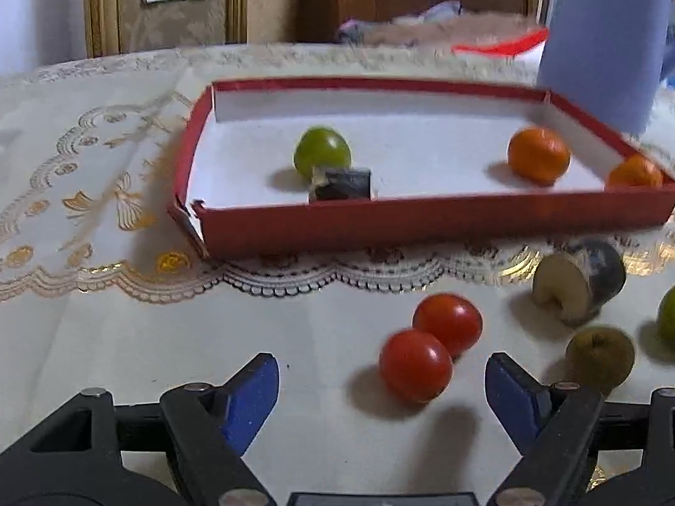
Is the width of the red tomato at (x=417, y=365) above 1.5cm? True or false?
true

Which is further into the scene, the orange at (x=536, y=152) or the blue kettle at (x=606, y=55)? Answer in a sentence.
Looking at the orange at (x=536, y=152) and the blue kettle at (x=606, y=55), the one further back is the blue kettle.

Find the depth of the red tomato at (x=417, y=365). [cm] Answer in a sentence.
The range from the camera to the red tomato at (x=417, y=365) is 16.1cm.

